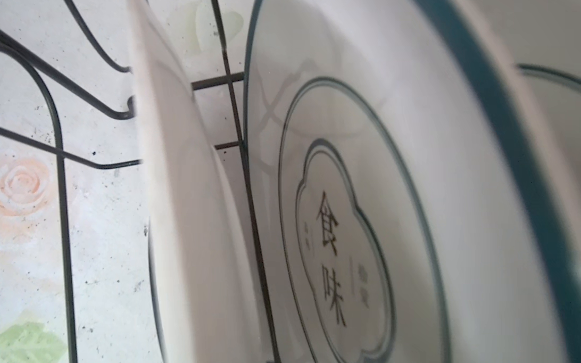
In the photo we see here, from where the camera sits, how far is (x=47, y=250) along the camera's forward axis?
0.203 meters

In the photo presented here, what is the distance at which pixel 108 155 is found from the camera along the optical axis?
214mm

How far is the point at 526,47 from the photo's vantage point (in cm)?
9.6

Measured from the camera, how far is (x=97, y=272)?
202 mm

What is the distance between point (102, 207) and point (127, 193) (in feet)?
0.056

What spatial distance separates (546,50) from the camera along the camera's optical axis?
3.63 inches

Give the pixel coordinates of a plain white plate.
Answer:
(184, 229)

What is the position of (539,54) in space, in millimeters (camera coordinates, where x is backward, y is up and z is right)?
(-94, 29, 59)

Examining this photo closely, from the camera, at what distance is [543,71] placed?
0.311ft

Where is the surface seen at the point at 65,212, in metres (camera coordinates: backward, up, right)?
(-0.207, -0.018, -0.141)

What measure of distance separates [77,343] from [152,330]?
0.147ft

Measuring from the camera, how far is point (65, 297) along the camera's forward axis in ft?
0.653

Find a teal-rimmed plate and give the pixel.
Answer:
[356, 173]

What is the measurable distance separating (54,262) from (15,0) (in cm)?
17.5

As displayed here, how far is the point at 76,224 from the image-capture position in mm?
206
